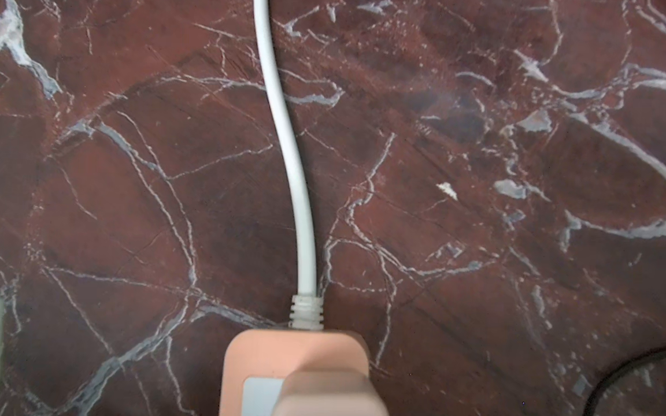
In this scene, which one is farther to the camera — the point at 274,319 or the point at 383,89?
the point at 383,89

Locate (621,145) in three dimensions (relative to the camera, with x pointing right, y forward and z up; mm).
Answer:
(123, 168, 25)

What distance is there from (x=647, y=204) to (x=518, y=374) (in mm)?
84

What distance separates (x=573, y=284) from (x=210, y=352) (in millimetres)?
150

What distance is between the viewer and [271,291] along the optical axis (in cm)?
16.6

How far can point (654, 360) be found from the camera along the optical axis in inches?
5.76

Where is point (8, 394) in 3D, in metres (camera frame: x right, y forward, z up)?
(-0.141, 0.165, -0.076)

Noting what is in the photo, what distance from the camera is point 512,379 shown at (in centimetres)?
14.9

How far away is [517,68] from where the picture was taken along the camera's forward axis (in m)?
0.182

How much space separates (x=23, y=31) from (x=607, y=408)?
325 millimetres

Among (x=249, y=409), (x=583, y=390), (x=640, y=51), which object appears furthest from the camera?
(x=640, y=51)

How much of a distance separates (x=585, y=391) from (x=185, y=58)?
0.224 meters

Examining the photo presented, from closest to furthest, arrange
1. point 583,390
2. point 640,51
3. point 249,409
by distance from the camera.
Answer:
point 249,409, point 583,390, point 640,51

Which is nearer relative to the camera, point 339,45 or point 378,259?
point 378,259

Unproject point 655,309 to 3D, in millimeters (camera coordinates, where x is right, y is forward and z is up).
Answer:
(124, 151, -37)

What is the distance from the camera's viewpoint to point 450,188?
6.71 inches

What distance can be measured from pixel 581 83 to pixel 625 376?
0.115 m

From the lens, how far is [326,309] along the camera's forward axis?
0.530ft

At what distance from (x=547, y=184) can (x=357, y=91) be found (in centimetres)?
9.2

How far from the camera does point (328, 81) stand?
18.9 centimetres

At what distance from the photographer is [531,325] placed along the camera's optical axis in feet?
0.503

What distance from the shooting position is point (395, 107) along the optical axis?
7.19 inches

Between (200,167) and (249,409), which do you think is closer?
(249,409)
